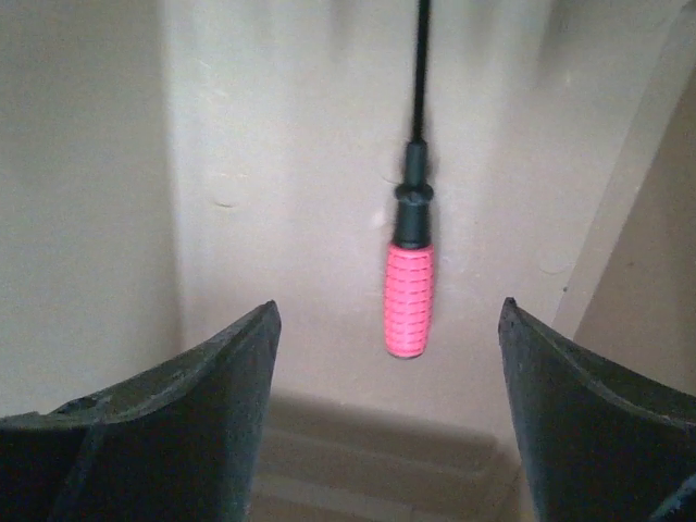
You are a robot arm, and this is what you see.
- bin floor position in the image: 288,218
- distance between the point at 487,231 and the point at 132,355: 17 centimetres
